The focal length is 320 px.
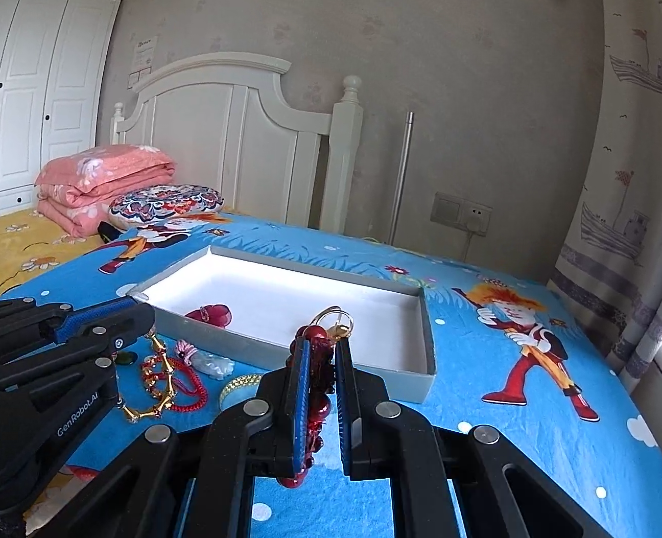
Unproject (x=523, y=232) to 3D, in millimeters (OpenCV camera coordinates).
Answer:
(555, -105, 785)

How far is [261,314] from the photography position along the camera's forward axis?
0.325m

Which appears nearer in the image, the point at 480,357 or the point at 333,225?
the point at 480,357

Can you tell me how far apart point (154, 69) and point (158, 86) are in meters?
0.231

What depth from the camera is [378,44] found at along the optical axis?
800 millimetres

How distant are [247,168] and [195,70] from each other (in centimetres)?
55.3

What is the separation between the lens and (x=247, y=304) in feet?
1.112

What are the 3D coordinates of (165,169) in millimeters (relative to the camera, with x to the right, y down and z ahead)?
(-723, -439, 1196)

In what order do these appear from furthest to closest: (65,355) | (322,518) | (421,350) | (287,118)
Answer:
(287,118) > (421,350) > (322,518) > (65,355)

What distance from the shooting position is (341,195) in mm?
935

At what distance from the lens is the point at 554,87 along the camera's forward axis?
61.5 centimetres

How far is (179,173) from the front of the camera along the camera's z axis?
1239 millimetres

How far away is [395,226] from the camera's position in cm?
86.7

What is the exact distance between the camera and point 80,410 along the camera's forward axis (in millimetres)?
71

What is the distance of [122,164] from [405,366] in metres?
1.236

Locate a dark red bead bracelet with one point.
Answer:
[318, 378]

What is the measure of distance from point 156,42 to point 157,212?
4.218 ft

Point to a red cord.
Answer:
(190, 388)

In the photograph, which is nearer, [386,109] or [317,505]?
[317,505]
